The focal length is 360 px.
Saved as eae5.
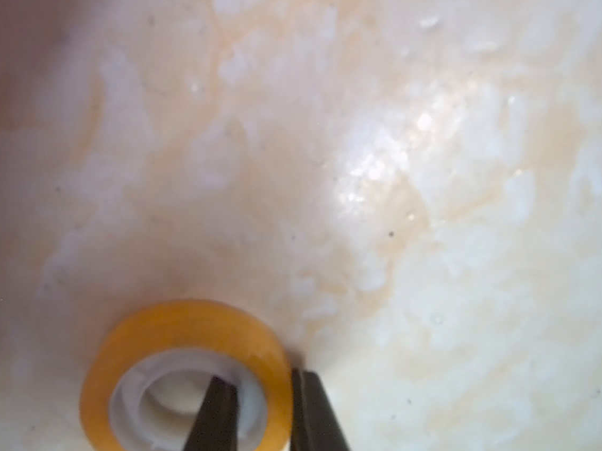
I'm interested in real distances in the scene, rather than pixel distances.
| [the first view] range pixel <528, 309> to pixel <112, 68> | 12 centimetres |
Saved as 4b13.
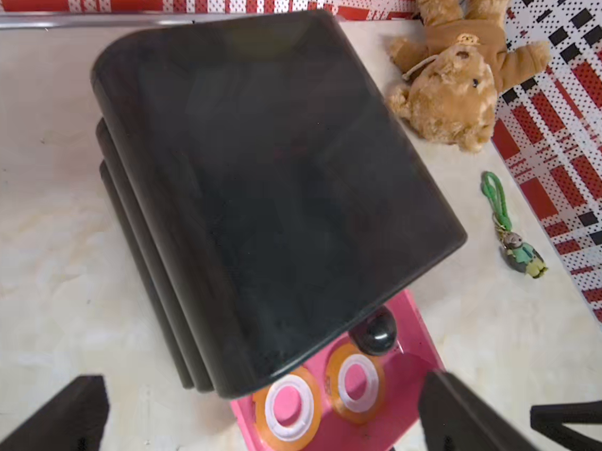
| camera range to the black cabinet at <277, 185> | 20 centimetres |
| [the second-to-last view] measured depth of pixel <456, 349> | 11 centimetres |
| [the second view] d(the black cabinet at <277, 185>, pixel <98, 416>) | 13 centimetres |
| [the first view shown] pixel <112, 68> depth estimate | 6 centimetres |
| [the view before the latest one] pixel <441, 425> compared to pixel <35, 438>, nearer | pixel <35, 438> |
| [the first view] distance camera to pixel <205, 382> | 10 centimetres |
